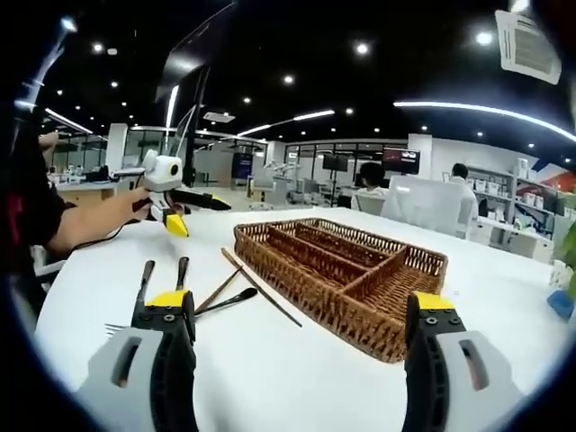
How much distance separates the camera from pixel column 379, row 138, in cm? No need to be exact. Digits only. 499
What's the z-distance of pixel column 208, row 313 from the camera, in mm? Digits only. 186
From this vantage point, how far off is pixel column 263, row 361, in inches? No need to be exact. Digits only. 5
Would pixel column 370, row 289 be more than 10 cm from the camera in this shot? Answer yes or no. yes
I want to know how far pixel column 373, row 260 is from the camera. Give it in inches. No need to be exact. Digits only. 12
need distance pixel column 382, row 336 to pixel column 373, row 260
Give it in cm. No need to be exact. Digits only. 19
